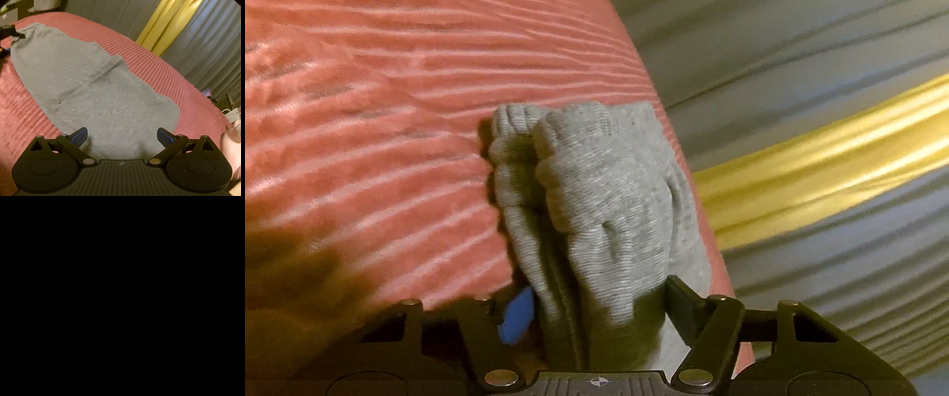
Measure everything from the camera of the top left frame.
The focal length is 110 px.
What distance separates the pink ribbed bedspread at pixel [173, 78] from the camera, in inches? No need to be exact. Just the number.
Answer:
19
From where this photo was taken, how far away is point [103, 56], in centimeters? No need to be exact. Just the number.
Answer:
31
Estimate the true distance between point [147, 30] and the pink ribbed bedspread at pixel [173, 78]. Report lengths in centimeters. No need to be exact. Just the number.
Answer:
82
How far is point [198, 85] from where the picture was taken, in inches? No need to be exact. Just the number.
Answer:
45
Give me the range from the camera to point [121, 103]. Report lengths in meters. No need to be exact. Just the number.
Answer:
0.25
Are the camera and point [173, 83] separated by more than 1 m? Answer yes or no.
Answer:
no
